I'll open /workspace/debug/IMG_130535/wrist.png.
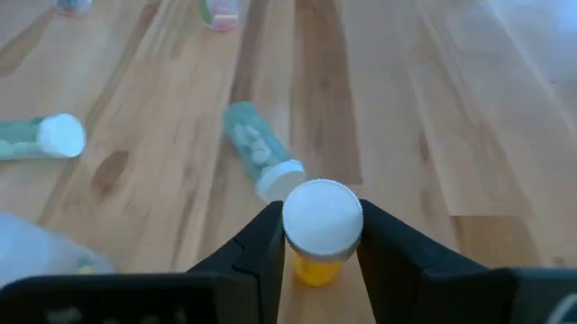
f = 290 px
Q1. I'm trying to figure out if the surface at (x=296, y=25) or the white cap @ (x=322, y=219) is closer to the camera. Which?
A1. the white cap @ (x=322, y=219)

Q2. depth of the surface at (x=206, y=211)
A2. 16.1cm

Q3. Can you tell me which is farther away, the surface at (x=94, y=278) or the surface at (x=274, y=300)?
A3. the surface at (x=274, y=300)

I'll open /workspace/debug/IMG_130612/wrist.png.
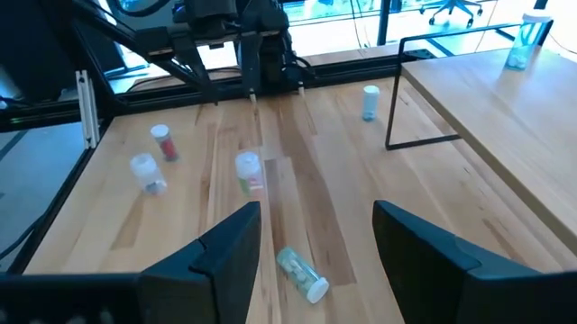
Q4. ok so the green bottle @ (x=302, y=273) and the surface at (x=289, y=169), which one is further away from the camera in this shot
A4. the surface at (x=289, y=169)

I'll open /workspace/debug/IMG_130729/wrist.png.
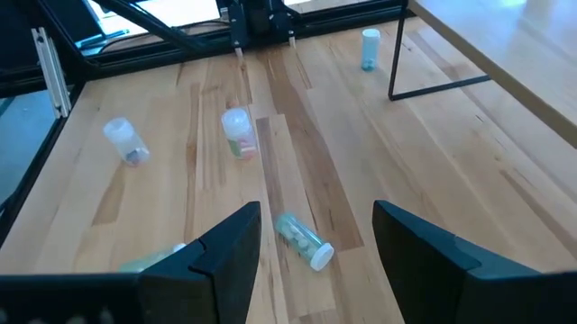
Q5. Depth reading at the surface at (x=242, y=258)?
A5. 7.7cm

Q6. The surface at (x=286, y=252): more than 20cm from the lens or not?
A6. yep

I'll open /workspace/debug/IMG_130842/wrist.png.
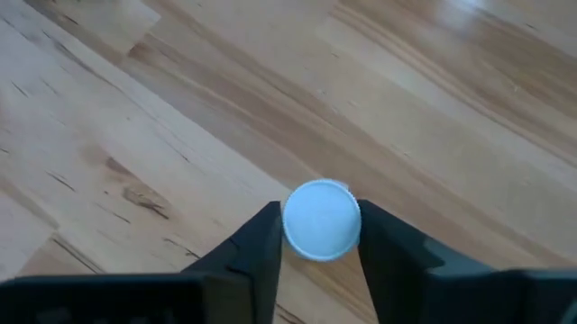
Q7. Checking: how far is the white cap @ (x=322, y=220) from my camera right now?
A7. 9.4cm

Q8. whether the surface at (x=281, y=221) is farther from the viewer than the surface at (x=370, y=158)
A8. nope

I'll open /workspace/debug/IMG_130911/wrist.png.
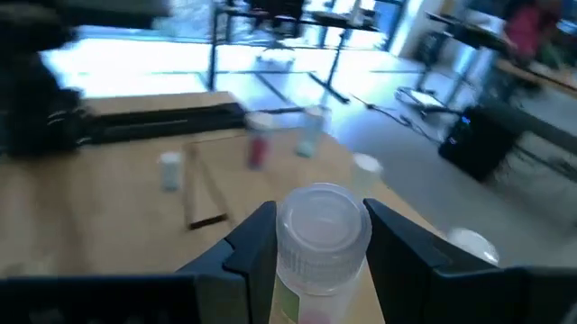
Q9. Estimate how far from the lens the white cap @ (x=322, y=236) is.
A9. 9.0cm

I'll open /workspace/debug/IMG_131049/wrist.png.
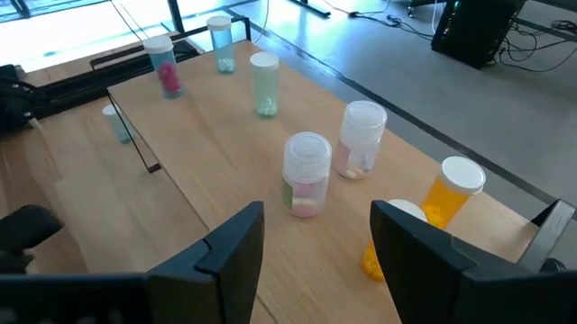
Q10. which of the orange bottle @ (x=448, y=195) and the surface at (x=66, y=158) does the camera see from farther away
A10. the surface at (x=66, y=158)

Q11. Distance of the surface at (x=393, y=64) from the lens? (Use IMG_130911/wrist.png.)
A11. 449.3cm

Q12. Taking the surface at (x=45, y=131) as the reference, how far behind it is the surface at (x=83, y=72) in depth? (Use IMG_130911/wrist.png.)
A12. 194.9cm

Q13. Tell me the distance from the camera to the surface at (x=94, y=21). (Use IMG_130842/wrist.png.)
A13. 18.7cm

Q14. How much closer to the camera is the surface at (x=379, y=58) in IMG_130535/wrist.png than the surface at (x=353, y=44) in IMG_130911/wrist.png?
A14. 437.7cm

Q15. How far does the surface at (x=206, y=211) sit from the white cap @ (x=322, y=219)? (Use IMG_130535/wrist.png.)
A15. 9.1cm

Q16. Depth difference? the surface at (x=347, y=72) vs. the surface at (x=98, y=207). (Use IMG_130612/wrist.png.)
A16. 23.4cm

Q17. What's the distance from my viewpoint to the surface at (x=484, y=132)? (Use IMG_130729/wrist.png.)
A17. 37.5cm

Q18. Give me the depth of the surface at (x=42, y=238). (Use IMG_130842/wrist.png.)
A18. 15.8cm

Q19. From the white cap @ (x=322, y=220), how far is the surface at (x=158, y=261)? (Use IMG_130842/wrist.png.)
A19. 10.8cm

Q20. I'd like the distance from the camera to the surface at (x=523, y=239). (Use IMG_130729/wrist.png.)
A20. 28.2cm

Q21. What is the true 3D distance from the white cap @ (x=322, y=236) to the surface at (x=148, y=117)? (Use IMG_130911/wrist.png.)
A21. 59.2cm

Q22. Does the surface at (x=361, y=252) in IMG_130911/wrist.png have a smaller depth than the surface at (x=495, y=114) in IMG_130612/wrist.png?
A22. yep

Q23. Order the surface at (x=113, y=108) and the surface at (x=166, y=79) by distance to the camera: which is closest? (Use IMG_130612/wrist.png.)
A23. the surface at (x=113, y=108)

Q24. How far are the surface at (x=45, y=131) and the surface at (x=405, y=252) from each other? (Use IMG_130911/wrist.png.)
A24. 57.2cm

